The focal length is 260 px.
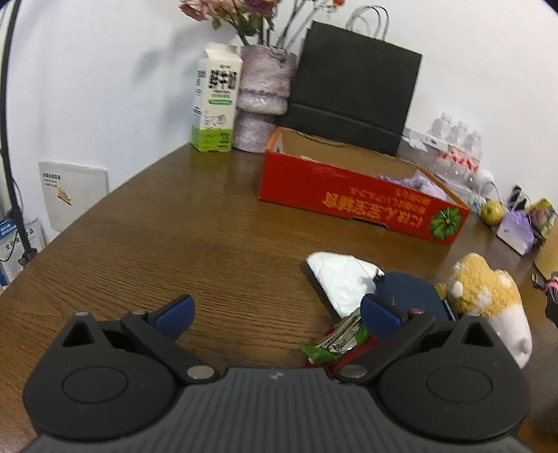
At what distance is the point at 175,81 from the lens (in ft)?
1.882

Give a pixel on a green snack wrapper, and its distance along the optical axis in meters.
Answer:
(334,343), 0.159 meters

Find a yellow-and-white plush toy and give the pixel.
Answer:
(488,296)

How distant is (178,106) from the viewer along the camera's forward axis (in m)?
0.611

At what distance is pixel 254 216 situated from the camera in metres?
0.316

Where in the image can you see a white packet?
(344, 278)

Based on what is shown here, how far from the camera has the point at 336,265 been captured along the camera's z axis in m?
0.228

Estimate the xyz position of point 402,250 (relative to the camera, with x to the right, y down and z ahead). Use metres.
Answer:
(0.164, 0.024, 0.315)

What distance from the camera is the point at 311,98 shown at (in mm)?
489

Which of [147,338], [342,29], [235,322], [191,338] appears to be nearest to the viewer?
[147,338]

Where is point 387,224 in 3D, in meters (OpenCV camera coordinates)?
(0.160, -0.011, 0.353)

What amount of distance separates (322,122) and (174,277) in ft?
1.461

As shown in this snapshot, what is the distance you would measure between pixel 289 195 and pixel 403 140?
13.80 inches

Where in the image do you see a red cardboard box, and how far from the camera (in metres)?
(352, 205), 0.342 metres

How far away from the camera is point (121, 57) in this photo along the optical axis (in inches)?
20.82

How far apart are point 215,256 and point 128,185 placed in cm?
20.1

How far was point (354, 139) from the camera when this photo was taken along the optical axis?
518mm

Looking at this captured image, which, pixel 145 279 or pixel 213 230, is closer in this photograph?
pixel 145 279

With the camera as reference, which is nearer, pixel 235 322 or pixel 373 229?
pixel 235 322

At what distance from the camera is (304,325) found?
18.9 centimetres

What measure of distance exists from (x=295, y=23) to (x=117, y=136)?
23.88 inches

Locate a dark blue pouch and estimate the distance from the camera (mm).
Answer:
(408, 290), 188 mm
